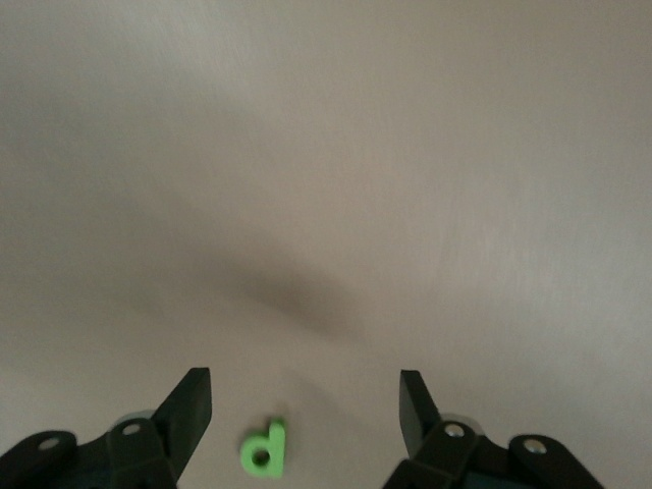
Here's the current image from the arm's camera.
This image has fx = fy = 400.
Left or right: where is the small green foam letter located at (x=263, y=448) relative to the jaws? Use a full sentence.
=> Relative to the gripper, the small green foam letter located at (x=263, y=448) is on the left.
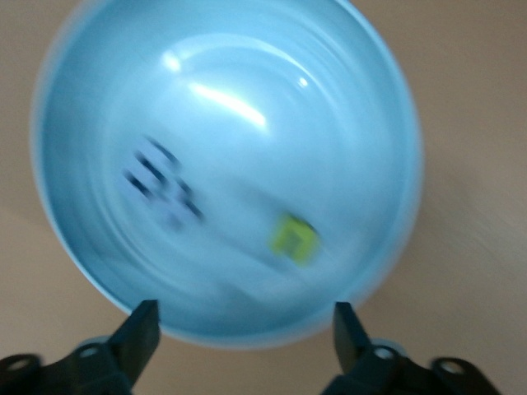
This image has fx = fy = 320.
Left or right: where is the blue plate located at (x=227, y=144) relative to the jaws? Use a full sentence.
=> Relative to the gripper, the blue plate located at (x=227, y=144) is on the left.
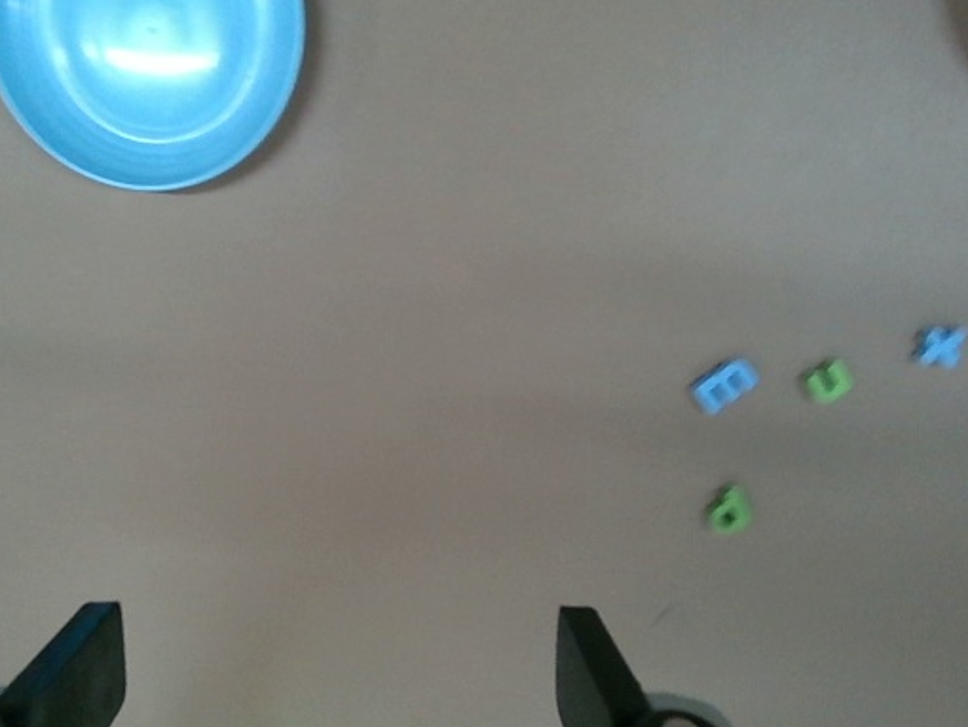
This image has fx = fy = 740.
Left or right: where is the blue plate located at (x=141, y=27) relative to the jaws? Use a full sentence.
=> Relative to the gripper, the blue plate located at (x=141, y=27) is on the left.
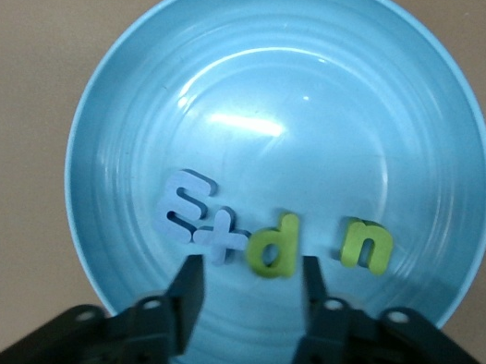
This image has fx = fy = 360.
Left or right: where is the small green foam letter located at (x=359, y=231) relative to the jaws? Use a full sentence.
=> Relative to the gripper, the small green foam letter located at (x=359, y=231) is on the right.
